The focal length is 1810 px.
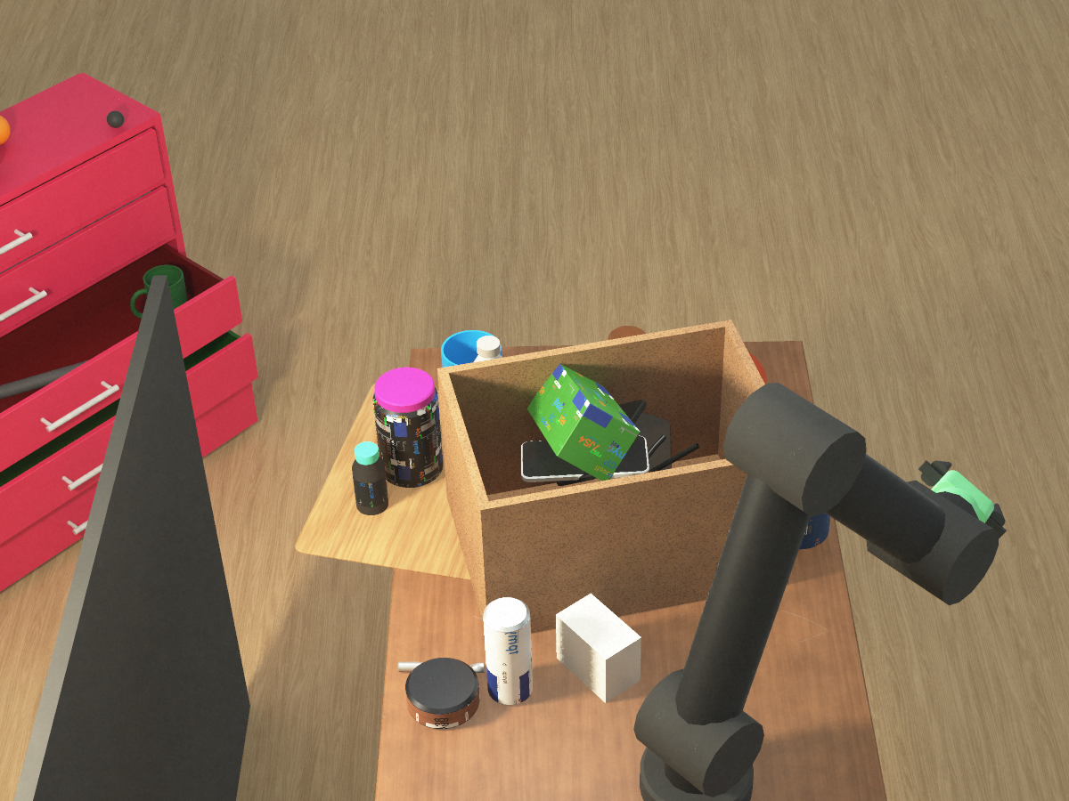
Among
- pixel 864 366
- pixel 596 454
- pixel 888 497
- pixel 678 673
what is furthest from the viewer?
pixel 864 366

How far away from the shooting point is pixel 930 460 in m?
3.585

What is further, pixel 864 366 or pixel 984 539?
pixel 864 366

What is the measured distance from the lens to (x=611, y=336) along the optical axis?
2.406 meters

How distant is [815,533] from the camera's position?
7.430 feet

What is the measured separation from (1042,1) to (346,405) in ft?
8.046

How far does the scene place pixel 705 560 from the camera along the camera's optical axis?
2.176m

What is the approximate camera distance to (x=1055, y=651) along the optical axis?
10.498 feet

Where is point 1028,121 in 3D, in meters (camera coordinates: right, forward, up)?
(1.239, 4.529, 0.700)

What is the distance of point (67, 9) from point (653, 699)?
3.757 metres

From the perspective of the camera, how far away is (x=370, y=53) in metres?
4.864

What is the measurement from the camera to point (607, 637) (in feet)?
6.822

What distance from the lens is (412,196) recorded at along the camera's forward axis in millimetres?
4340

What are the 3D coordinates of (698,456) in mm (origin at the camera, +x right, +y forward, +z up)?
(220, 2414, -74)

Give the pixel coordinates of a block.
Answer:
(598,647)

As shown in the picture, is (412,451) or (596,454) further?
(412,451)

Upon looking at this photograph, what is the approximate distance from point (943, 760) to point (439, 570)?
116.7 cm

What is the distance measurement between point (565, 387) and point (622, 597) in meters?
0.263
